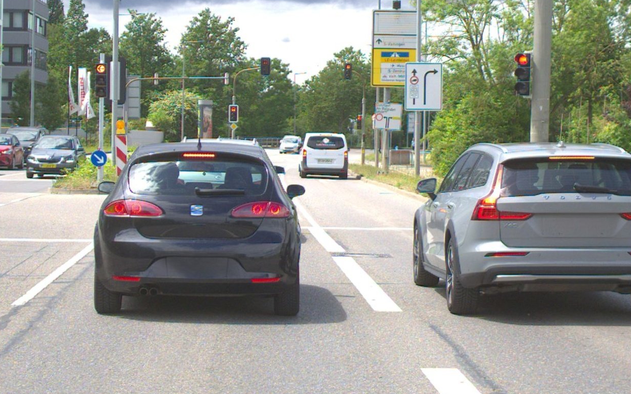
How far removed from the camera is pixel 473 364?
12068mm

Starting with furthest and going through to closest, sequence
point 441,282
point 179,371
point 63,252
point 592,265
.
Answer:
1. point 63,252
2. point 441,282
3. point 592,265
4. point 179,371

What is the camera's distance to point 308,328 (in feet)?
46.1

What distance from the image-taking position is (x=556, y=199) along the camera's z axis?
45.7ft

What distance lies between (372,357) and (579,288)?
2.55 meters

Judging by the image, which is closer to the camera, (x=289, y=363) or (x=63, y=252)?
(x=289, y=363)

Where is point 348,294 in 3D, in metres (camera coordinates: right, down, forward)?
(0.32, 0.95, 17.10)

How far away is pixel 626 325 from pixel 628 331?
1.50 ft

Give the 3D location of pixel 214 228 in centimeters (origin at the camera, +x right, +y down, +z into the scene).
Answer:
(-79, 24, 1371)

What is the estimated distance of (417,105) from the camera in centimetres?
6489

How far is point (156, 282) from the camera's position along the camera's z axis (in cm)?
1384

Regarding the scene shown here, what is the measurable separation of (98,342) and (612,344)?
3.87m

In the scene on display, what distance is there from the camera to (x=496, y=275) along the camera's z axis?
559 inches

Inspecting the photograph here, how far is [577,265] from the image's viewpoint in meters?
14.0

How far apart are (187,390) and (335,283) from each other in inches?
310

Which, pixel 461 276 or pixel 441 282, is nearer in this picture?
pixel 461 276

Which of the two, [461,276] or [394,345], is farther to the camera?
[461,276]

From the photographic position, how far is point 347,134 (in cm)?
7002

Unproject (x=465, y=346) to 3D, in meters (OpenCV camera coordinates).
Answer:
(1.12, 1.10, 13.02)

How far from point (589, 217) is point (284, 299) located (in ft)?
8.32

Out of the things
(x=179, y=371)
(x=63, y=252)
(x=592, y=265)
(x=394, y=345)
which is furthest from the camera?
(x=63, y=252)

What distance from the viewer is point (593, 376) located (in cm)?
1140

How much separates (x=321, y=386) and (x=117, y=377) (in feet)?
4.25
